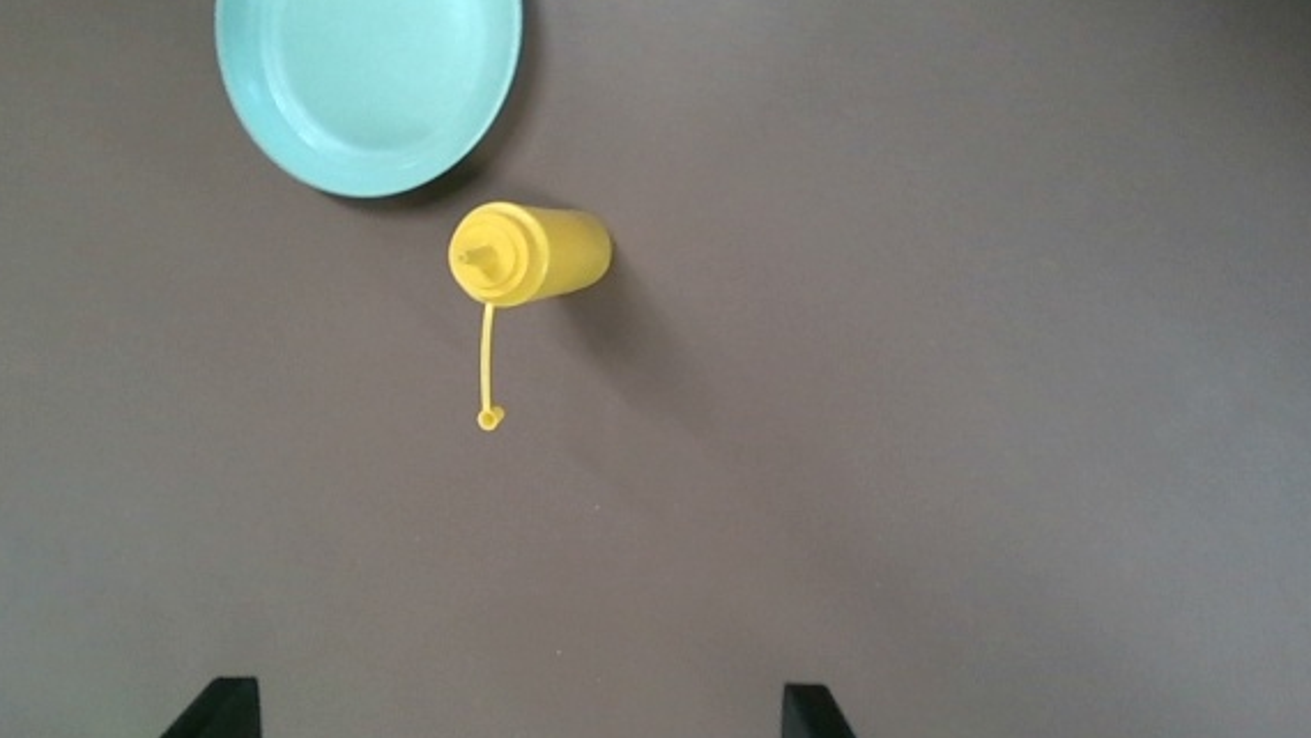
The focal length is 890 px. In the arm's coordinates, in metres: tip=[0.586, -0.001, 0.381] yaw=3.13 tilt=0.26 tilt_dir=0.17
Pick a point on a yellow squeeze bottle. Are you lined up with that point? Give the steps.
Yellow squeeze bottle: pixel (514, 254)
Going straight down, the gripper lands at: (727, 377)
Offset right in the picture ≈ -0.082 m
Offset up in the picture ≈ 0.076 m
Picture right, in the arm's axes = (cos(yaw), sin(yaw)) = (cos(3.13), sin(3.13)) = (-1.000, 0.012)
Picture up, in the arm's axes = (-sin(yaw), cos(yaw)) = (-0.012, -1.000)
Move = offset right × picture right + offset up × picture up = -0.082 × (-1.000, 0.012) + 0.076 × (-0.012, -1.000) = (0.081, -0.077) m
Target = tip + move = (0.586, -0.001) + (0.081, -0.077) = (0.667, -0.078) m
Distance to move = √(0.081² + (-0.077)²) = 0.112 m
Lined up (within 0.02 m)? 0.112 ≥ 0.02, so no
